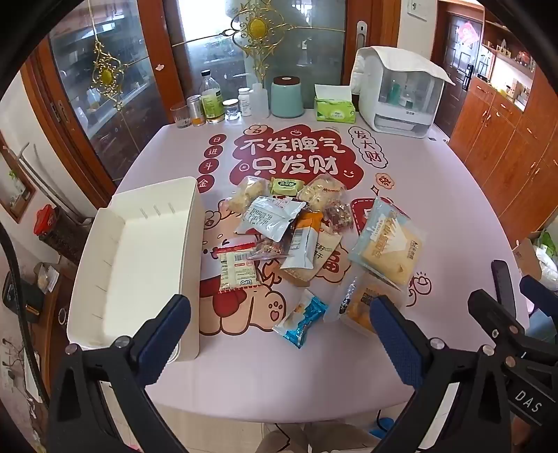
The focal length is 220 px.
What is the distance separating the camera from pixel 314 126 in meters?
0.608

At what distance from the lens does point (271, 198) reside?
37.3 cm

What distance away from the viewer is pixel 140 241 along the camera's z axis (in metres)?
0.392

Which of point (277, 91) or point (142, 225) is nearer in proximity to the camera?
point (142, 225)

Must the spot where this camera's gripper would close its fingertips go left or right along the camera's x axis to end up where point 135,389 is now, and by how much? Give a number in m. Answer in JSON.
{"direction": "left", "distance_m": 0.042}

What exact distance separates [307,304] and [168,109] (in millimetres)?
832

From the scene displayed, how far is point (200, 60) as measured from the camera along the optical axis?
1.732 ft

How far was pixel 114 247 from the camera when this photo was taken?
0.376 meters

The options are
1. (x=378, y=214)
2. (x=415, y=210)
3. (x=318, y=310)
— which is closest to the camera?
(x=318, y=310)

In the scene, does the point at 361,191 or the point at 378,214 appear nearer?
the point at 378,214

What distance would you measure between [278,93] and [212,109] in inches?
8.89

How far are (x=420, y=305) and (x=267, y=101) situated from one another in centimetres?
70.3

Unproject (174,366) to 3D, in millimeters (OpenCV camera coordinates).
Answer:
(-162, 204, 263)

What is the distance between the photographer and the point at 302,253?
1.034 feet

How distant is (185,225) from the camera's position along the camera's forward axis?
1.337ft

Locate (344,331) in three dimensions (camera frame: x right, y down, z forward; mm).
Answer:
(101, 144, 290)

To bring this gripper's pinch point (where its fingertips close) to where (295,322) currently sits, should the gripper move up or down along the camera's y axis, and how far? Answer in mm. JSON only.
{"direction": "down", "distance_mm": 85}

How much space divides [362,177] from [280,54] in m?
0.519

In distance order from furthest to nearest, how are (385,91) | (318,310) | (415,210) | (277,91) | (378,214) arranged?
(277,91) → (385,91) → (415,210) → (378,214) → (318,310)

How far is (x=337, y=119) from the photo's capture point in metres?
0.608

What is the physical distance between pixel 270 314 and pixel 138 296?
248 millimetres

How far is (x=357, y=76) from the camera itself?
1.736 feet

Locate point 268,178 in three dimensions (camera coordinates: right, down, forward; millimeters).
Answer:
(-22, -130, 474)

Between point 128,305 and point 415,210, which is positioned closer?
point 128,305

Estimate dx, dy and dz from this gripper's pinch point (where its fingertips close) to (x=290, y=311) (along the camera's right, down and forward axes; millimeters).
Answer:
(20, 79, 182)

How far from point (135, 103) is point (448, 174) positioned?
6.852 feet

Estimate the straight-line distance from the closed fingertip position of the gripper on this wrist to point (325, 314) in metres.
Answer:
0.174
